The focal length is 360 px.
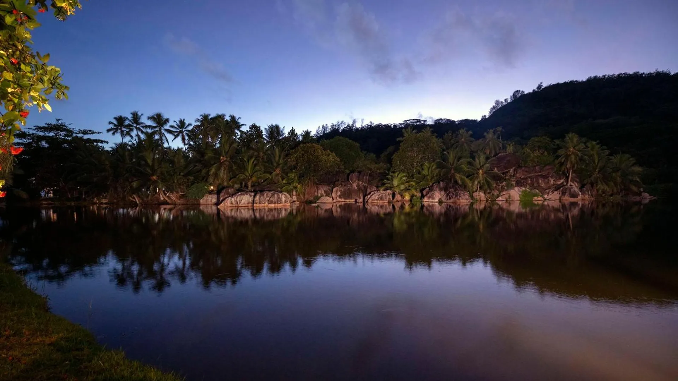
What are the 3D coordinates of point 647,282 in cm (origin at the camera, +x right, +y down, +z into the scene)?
(977, 290, 1141)

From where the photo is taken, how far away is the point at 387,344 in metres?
7.30

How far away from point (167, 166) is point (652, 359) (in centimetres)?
5273

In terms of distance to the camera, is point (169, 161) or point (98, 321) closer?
point (98, 321)

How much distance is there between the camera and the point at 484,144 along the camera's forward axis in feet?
236

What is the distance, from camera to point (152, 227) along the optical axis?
2586 cm

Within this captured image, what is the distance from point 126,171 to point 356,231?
132ft

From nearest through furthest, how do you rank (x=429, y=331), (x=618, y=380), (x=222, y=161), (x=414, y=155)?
(x=618, y=380), (x=429, y=331), (x=222, y=161), (x=414, y=155)

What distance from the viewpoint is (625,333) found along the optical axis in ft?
25.3

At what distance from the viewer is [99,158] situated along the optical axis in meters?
49.3

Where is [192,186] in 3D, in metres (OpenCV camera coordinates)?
(-19.58, -0.54, 48.28)

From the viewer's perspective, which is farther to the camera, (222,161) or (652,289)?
(222,161)

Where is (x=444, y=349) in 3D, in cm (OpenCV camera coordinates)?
(206, 309, 702)

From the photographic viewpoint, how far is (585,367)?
6336 millimetres

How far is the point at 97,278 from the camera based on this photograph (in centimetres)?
1234

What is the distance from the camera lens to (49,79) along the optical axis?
3803mm

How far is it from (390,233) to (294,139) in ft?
151

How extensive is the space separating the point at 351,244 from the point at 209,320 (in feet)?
35.3

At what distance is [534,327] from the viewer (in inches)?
316

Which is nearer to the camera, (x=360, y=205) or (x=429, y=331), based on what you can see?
(x=429, y=331)

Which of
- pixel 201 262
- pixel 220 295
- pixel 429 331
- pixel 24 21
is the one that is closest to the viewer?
pixel 24 21

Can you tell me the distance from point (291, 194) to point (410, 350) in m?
46.5

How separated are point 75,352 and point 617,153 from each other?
88.9 meters
